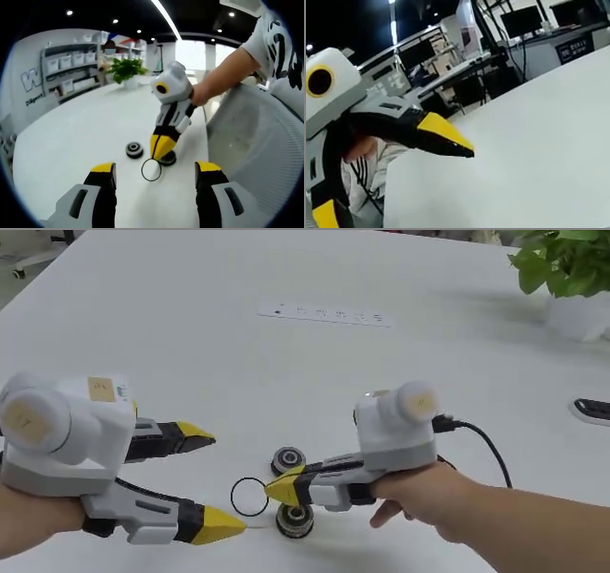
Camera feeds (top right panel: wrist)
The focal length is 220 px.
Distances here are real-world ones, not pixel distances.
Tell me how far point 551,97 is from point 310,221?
1.517 feet

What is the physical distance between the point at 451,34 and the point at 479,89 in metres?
2.48

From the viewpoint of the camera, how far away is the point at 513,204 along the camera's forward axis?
0.20 m

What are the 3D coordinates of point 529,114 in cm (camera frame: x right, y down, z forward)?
(12.9, -0.2, 39.3)

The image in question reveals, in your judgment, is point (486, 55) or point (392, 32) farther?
point (392, 32)

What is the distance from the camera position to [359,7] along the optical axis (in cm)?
336.8

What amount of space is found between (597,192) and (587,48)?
224.4 cm

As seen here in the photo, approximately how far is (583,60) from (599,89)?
304mm

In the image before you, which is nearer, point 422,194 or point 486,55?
point 422,194

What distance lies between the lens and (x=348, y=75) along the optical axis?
0.607 feet

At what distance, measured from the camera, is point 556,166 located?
21.9cm

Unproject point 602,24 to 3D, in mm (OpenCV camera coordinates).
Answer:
(1414, -1023, 1823)

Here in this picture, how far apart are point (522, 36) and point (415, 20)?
123.10 inches

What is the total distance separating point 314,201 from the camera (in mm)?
127

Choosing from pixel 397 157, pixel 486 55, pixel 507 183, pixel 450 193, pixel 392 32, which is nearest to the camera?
pixel 507 183

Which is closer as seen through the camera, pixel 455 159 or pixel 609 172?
pixel 609 172

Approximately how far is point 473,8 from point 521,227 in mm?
697

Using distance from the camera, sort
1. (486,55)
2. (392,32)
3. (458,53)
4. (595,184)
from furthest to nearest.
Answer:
(392,32), (458,53), (486,55), (595,184)

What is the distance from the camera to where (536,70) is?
225.2cm

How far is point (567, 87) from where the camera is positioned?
439mm

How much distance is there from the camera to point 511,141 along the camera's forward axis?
326mm

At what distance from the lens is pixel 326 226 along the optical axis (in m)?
0.11

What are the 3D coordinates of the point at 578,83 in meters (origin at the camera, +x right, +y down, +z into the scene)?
(0.259, -0.079, 0.437)
